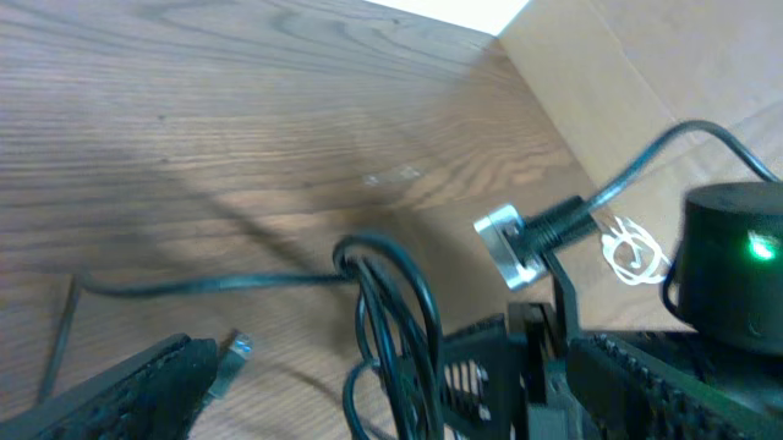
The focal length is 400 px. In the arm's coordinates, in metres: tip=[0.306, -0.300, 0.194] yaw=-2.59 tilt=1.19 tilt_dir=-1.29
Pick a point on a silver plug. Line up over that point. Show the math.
Silver plug: at (508, 248)
Going straight down, the gripper lands: below the picture
Error right in the picture ≈ 0.084 m
Error up in the picture ≈ 0.077 m
Picture right, in the arm's axes = (cos(yaw), sin(yaw)) = (cos(-2.59), sin(-2.59)) = (-0.852, -0.524)
Picture up, in the arm's axes = (-sin(yaw), cos(yaw)) = (0.524, -0.852)
Move = error right * picture right + error up * picture up = 0.084 * (-0.852, -0.524) + 0.077 * (0.524, -0.852) = (-0.031, -0.110) m
Goal = tip + move = (0.306, -0.300) + (-0.031, -0.110) = (0.275, -0.410) m
Distance to move = sqrt((-0.031)^2 + (-0.110)^2) = 0.114 m
Lined up already (within 0.02 m)? 0.114 >= 0.02, so no
